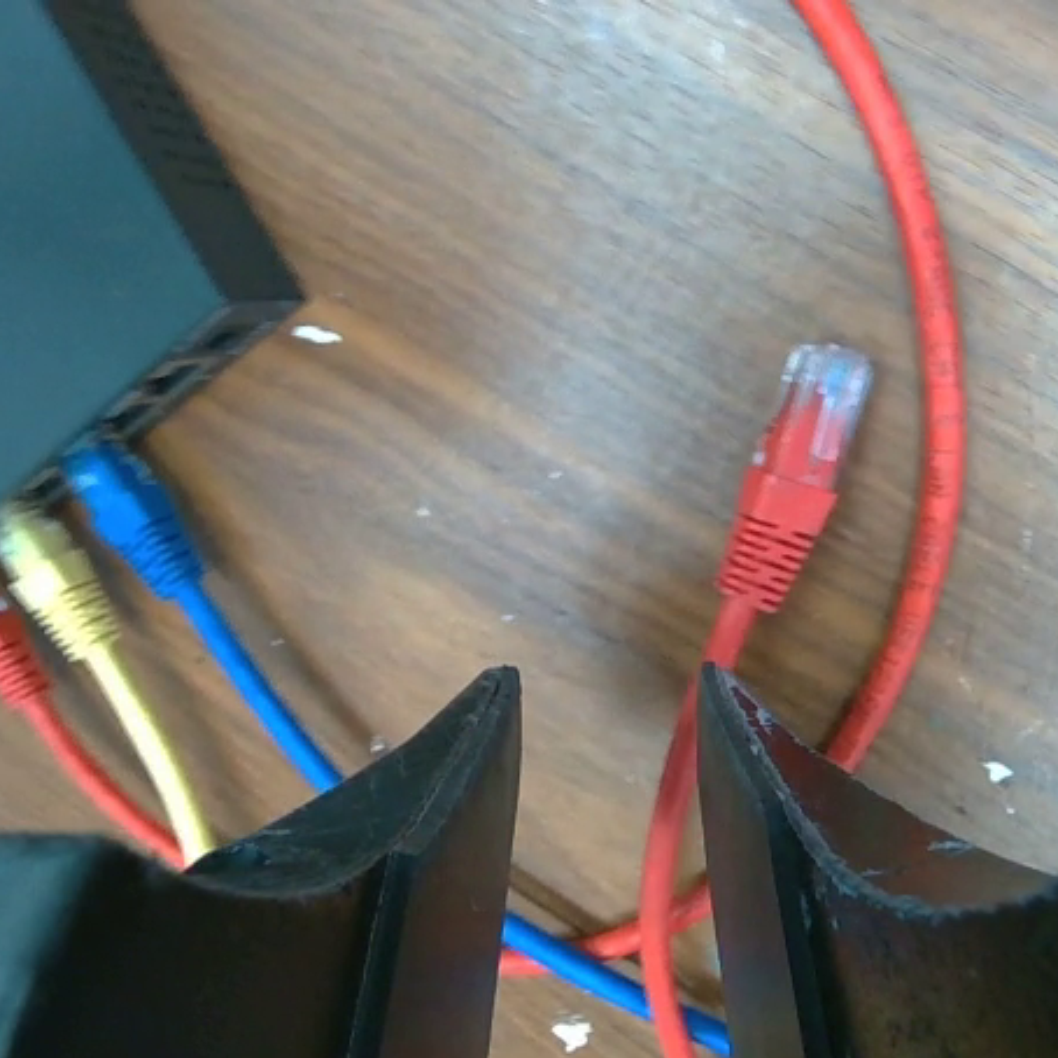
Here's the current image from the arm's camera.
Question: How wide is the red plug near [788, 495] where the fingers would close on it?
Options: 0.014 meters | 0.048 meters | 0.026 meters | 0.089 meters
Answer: 0.014 meters

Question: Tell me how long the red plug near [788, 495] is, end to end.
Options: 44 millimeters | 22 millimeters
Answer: 44 millimeters

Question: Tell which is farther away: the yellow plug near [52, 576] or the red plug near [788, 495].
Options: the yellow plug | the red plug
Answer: the yellow plug

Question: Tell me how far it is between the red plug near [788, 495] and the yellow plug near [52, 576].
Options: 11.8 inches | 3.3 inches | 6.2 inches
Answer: 6.2 inches

